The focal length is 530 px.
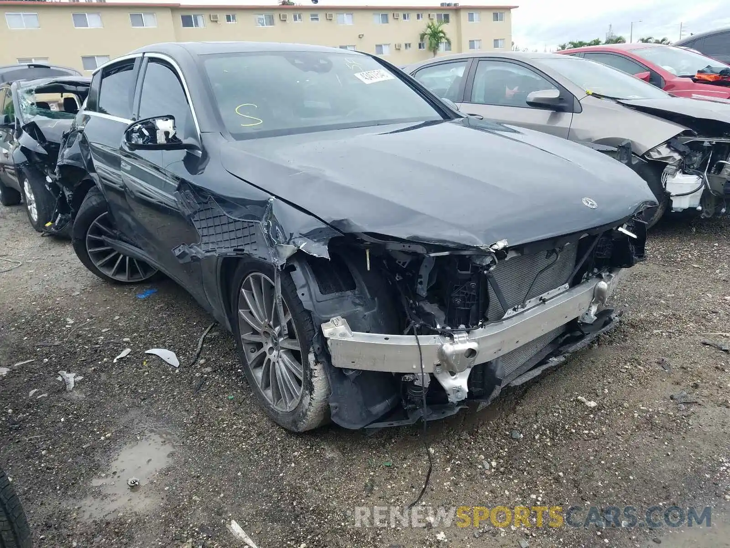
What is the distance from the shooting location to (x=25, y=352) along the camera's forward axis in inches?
145

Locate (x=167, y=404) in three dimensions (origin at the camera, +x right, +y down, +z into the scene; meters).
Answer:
(-1.11, 0.73, 2.97)

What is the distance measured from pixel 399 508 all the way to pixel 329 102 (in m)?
2.23

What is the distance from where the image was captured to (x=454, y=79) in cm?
602

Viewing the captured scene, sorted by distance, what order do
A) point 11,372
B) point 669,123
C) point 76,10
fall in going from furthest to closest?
1. point 76,10
2. point 669,123
3. point 11,372

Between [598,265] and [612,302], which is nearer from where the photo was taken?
[598,265]

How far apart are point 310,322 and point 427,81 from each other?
191 inches

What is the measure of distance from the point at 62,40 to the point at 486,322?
37.9 m

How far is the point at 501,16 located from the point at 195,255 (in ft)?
169

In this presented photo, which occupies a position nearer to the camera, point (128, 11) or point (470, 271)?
point (470, 271)

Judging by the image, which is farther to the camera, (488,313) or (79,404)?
(79,404)

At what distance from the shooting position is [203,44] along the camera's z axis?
3.32 meters

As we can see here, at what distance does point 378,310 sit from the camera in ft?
7.20

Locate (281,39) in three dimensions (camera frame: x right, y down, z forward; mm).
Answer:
(-6074, -17030, 38531)

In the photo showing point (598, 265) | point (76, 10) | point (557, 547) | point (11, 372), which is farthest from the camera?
point (76, 10)

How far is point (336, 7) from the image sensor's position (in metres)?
39.5

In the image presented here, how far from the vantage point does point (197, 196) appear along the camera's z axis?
2695mm

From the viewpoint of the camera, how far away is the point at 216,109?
112 inches

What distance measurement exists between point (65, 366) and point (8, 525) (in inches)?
75.0

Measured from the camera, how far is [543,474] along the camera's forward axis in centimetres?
228

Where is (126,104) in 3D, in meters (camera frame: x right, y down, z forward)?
(-1.73, -1.22, 3.84)

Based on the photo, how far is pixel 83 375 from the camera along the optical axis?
3.32 meters

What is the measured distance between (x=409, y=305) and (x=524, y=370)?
752mm
